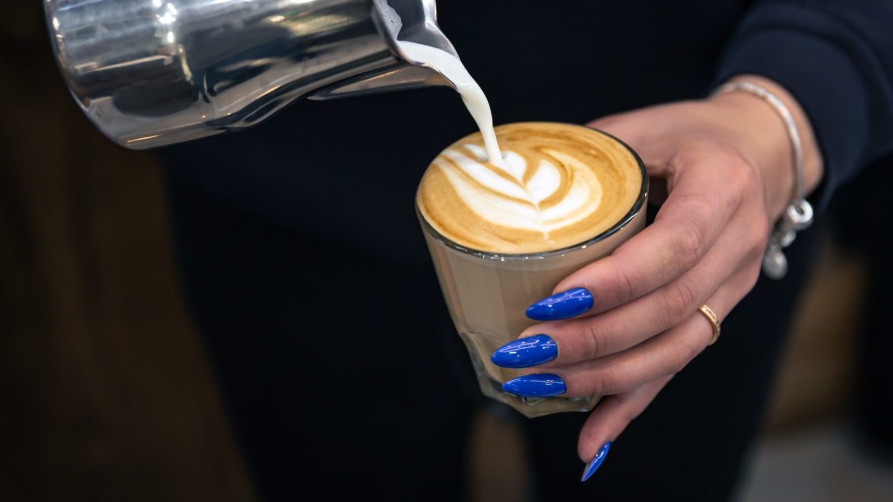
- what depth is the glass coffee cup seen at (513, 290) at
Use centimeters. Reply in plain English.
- The glass coffee cup seen at (513, 290) has a depth from the camera of 44.6cm.
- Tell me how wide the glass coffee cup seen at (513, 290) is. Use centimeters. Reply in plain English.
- The estimated width of the glass coffee cup seen at (513, 290) is 8.5cm.
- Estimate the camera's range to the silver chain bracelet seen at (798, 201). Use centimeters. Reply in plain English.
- In this image, the depth of the silver chain bracelet seen at (798, 201) is roughly 53.5cm.
